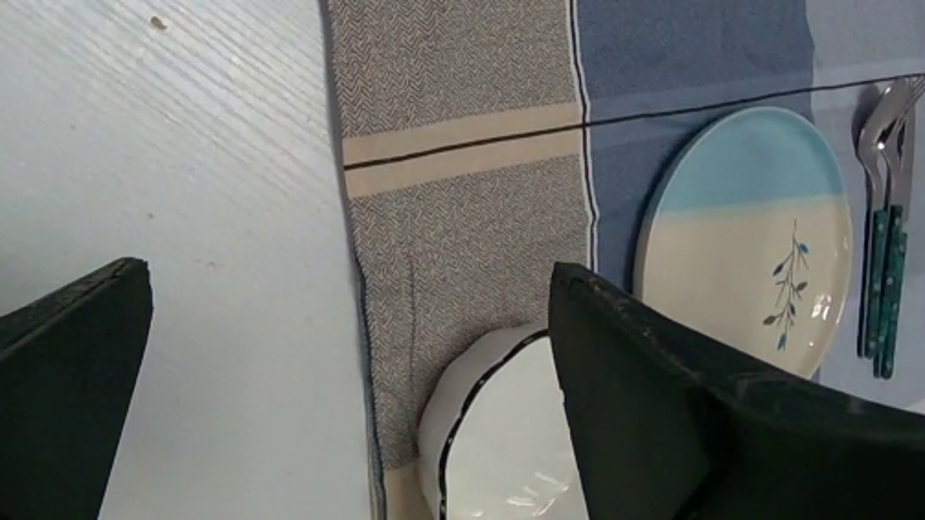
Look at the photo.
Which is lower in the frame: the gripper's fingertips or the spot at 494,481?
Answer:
The spot at 494,481.
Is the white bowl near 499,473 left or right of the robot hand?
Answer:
Right.
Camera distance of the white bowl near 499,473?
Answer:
0.388 m.
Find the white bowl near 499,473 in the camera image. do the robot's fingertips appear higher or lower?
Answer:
Higher.
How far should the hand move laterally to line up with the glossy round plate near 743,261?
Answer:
Right 0.245 m.
